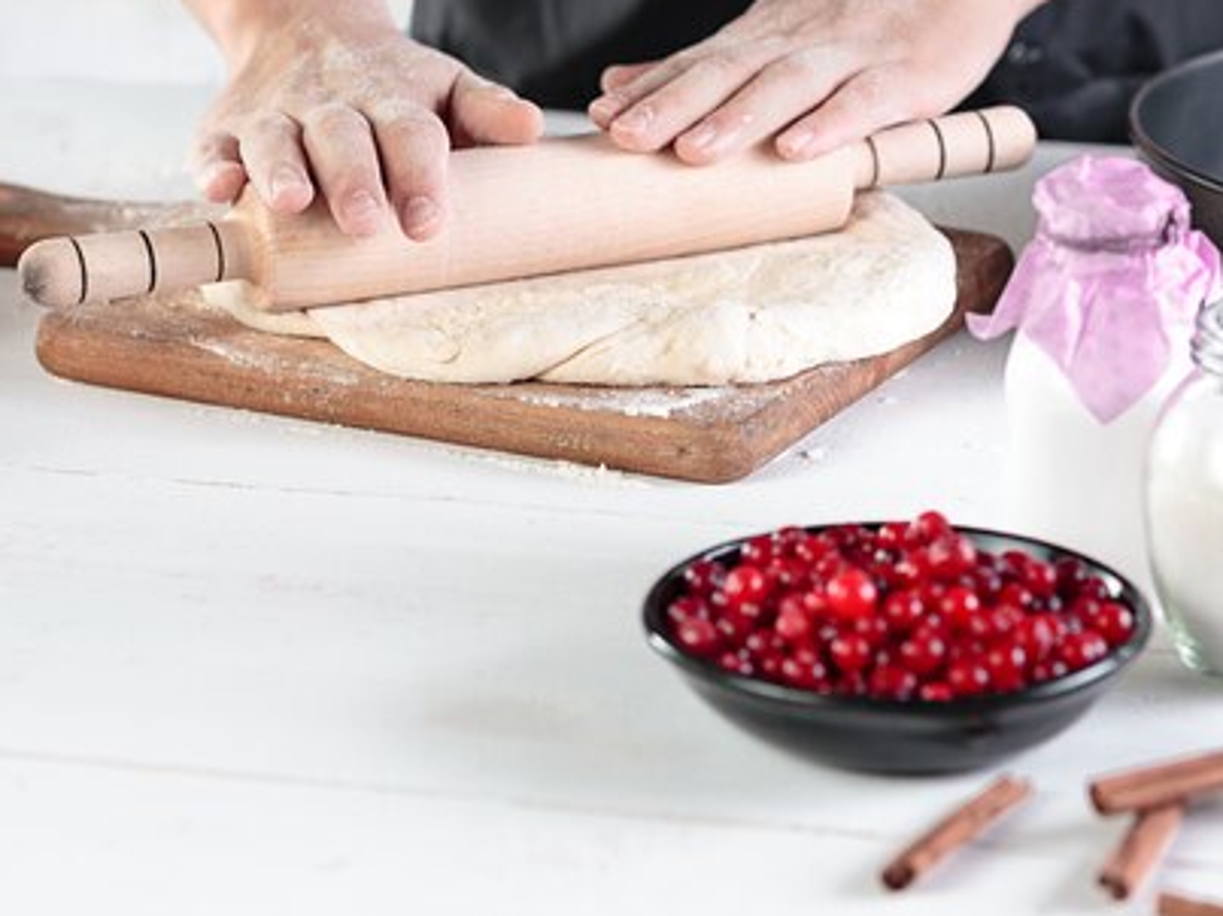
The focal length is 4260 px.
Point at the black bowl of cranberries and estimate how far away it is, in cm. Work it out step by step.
Position in the image: (899, 641)
Edges: (644, 629), (1142, 647)
Apparent size = √((1142 - 644)² + (647 - 629)²) = 498 px
Physical size ≈ 15.2 cm
Distance from the camera = focal length × physical size / apparent size = 4260 × 15.2 / 498 = 130.0 cm
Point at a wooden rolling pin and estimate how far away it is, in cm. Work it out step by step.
Position in the image: (529, 216)
Edges: (28, 289), (1030, 153)
Apparent size = √((1030 - 28)² + (289 - 153)²) = 1011 px
Physical size ≈ 40.2 cm
Distance from the camera = focal length × physical size / apparent size = 4260 × 40.2 / 1011 = 169.4 cm
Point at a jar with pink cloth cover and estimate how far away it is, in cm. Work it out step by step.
Position in the image: (1097, 353)
Edges: (1072, 547), (1124, 159)
Apparent size = √((1124 - 1072)² + (547 - 159)²) = 391 px
Physical size ≈ 13.4 cm
Distance from the camera = focal length × physical size / apparent size = 4260 × 13.4 / 391 = 146.0 cm
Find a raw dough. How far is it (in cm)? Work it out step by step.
Position in the image: (660, 313)
Edges: (210, 301), (951, 283)
Apparent size = √((951 - 210)² + (301 - 283)²) = 741 px
Physical size ≈ 28.6 cm
Distance from the camera = focal length × physical size / apparent size = 4260 × 28.6 / 741 = 164.4 cm
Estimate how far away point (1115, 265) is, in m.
1.445
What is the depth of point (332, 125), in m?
1.692
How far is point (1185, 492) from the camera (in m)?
1.360
